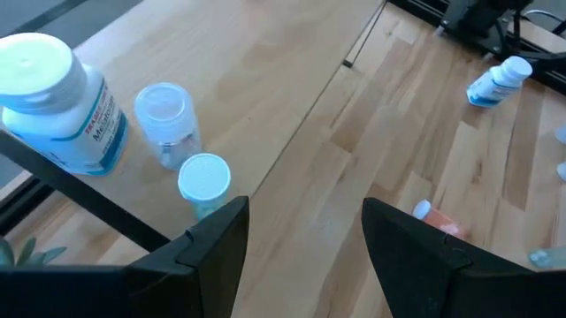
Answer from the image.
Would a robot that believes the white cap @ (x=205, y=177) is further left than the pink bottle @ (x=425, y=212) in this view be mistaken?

no

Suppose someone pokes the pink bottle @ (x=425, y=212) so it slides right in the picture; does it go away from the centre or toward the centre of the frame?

away from the centre

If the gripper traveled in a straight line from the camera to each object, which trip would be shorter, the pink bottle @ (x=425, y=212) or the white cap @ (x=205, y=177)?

the white cap

